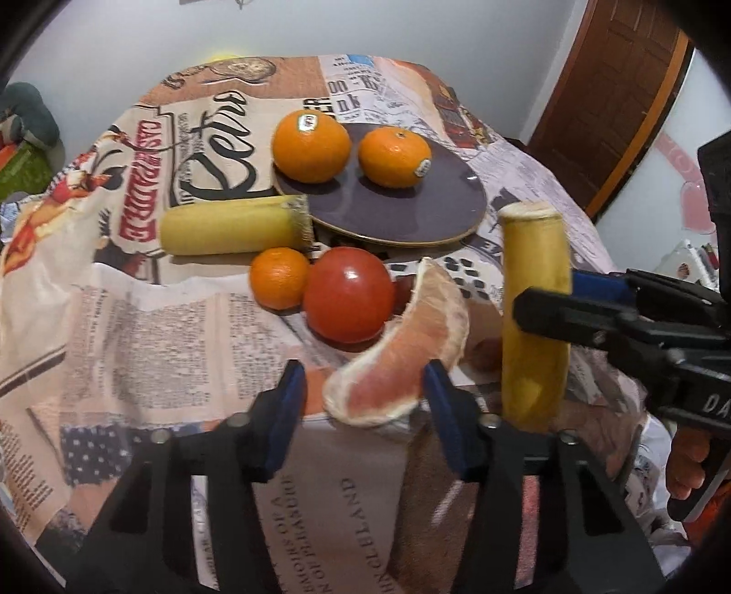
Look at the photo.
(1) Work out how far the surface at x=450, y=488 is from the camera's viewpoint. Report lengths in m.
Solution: It's 0.104 m away.
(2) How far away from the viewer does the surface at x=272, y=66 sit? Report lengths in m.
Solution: 0.385 m from the camera.
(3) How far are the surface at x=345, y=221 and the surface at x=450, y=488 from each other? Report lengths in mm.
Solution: Somewhere around 178 mm.
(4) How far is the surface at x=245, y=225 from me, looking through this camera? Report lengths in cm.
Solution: 15.0 cm or so.
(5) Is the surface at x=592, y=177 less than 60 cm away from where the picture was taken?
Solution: No
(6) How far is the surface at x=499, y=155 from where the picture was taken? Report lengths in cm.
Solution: It's about 34.0 cm away.
